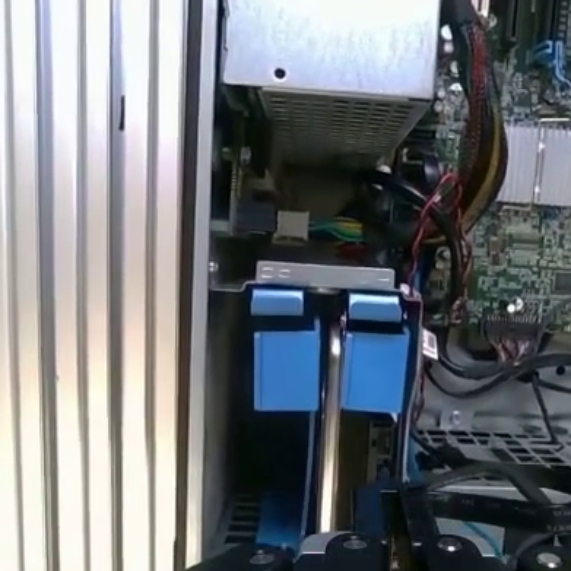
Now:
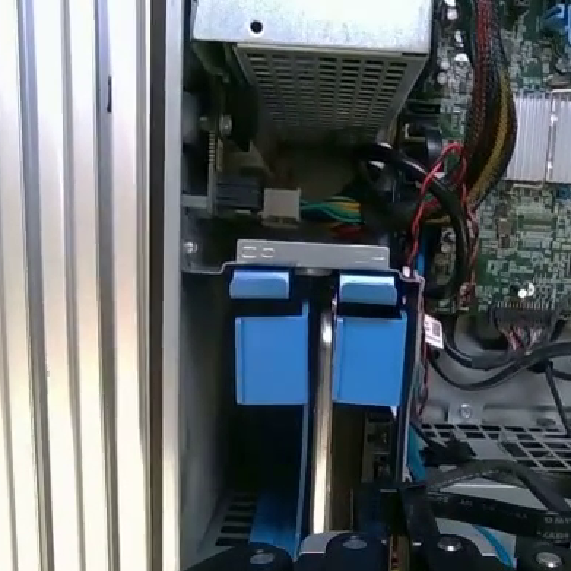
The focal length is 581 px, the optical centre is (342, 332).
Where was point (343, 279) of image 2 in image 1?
[353, 298]
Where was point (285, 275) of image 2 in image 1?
[300, 294]
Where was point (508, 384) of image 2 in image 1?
[497, 393]
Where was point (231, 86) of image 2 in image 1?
[250, 119]
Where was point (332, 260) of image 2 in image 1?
[341, 280]
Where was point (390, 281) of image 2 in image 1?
[395, 300]
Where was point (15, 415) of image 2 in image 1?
[25, 419]
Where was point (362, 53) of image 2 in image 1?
[373, 97]
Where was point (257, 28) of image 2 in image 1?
[280, 74]
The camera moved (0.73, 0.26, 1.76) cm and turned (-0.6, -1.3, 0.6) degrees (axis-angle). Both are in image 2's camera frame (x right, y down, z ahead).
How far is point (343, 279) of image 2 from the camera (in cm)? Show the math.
Match in image 1: (353, 298)
Lens distortion: small
With the camera's turn undone = (353, 298) rotated by (0.6, 1.3, -0.6) degrees = (366, 292)
Parallax in x = 366 - 343 = 23 px
Pixels from centre = 366 - 342 = 24 px
Depth = (focal length · move right - pixels from centre · move ahead) / parallax = (581 · 0.73 - 24 · 1.76) / 23 = (424.13 - 42.24) / 23 = 381.89 / 23 = 16.6 cm
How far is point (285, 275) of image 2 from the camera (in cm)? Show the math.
Match in image 1: (300, 294)
Lens distortion: small
With the camera's turn undone = (300, 294) rotated by (0.6, 1.3, -0.6) degrees = (313, 288)
Parallax in x = 313 - 285 = 28 px
Pixels from centre = 313 - 342 = -29 px
Depth = (focal length · move right - pixels from centre · move ahead) / parallax = (581 · 0.73 - (-29) · 1.76) / 28 = (424.13 - (-51.04)) / 28 = 475.17 / 28 = 17.0 cm
